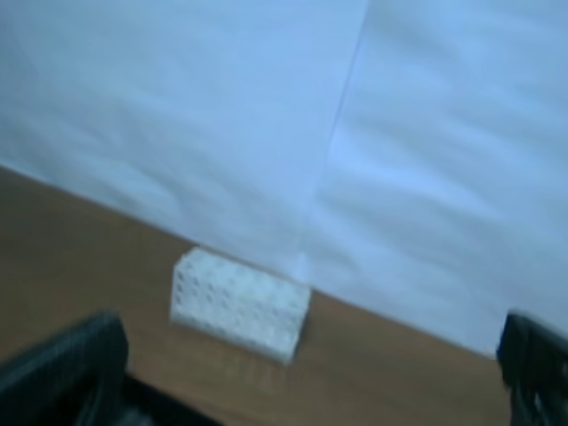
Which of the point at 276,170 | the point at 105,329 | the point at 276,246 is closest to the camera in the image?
the point at 105,329

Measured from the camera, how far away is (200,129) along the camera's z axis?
0.654 m

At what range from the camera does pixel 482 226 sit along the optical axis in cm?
53.6

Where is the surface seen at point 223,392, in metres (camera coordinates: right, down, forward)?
(-0.071, 0.212, 0.459)

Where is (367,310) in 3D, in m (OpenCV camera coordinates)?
(0.143, 0.167, 0.651)

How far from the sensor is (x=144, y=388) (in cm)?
39.9

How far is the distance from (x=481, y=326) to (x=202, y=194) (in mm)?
514

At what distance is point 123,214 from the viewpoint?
770 millimetres

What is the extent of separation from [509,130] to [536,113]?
0.037 m

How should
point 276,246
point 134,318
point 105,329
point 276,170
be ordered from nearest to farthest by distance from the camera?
point 105,329, point 134,318, point 276,170, point 276,246

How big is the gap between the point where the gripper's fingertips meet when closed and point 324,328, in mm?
519

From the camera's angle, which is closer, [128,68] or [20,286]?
[20,286]

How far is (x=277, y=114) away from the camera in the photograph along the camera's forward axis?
598 mm

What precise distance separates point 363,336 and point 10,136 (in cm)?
79.4

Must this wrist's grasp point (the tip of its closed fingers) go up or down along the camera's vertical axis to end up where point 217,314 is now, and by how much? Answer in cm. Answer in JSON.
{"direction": "down", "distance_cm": 10.5}

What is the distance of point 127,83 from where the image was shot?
0.674 meters

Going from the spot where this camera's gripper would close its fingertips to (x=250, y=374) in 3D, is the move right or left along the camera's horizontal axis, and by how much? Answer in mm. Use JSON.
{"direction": "left", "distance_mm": 50}

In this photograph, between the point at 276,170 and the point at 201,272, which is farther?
the point at 276,170

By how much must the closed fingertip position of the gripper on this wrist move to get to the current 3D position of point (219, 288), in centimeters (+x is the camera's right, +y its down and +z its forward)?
(-9.0, 6.7, 40.8)

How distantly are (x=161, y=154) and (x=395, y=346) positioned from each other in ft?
1.671

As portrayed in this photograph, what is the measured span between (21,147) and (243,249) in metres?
0.509

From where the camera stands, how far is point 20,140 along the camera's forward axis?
2.674 ft

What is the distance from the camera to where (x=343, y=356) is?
0.545 meters

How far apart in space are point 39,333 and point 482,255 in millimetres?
598

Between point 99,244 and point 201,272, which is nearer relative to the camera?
point 201,272

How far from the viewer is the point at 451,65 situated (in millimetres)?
486

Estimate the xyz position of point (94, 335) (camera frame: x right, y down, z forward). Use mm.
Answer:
(-42, 27, 88)
